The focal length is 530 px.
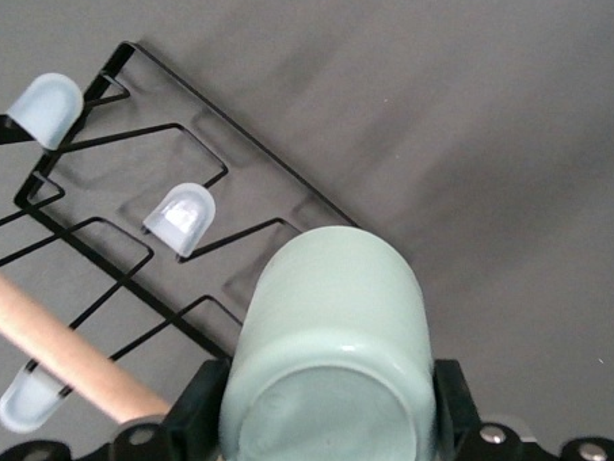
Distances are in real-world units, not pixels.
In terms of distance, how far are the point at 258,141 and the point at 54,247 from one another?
0.508 ft

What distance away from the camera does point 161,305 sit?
0.37 meters

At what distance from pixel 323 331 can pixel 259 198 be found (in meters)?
0.22

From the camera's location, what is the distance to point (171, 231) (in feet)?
0.65

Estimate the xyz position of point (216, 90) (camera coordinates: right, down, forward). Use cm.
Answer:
(-5.7, -8.9, 33.3)

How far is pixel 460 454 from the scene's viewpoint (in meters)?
0.11

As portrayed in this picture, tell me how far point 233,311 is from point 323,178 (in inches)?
4.33

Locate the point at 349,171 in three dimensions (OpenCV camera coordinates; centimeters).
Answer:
(2.7, -3.8, 33.6)

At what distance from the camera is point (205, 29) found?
12.78 inches

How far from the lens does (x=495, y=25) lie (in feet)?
1.01

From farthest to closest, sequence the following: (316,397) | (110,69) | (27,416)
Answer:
1. (110,69)
2. (27,416)
3. (316,397)

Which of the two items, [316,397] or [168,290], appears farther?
[168,290]

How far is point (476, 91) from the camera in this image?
318 millimetres

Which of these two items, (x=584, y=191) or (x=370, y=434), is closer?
(x=370, y=434)

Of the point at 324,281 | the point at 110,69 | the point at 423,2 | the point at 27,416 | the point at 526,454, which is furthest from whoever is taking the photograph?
the point at 110,69

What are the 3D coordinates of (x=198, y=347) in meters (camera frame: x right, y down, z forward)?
(-0.074, 0.080, 0.372)

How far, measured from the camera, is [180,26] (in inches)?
12.82

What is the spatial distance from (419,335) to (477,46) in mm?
227

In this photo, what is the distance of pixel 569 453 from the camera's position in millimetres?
103

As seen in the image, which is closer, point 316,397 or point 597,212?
point 316,397

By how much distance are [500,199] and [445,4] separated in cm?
12.8

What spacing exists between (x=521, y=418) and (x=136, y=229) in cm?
29.6

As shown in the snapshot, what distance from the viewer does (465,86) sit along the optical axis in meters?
0.32
